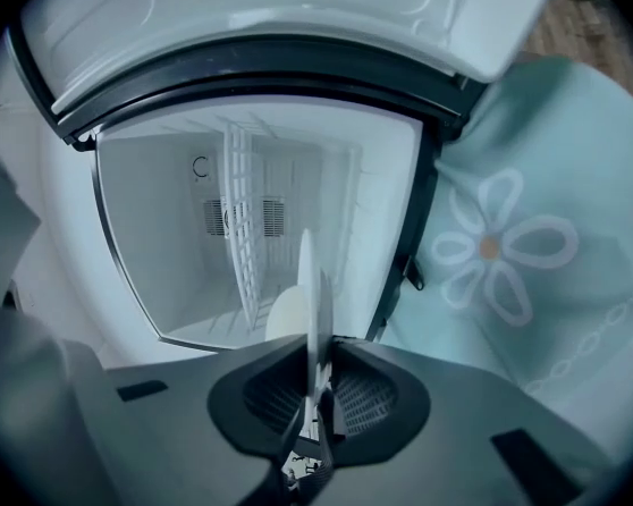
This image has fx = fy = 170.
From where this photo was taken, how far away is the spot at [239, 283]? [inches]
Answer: 9.9
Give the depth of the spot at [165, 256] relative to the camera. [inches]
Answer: 10.8
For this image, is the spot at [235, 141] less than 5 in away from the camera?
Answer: no
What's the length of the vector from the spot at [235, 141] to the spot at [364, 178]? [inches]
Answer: 8.4
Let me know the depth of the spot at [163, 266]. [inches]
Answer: 10.7
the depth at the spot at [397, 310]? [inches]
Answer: 10.3
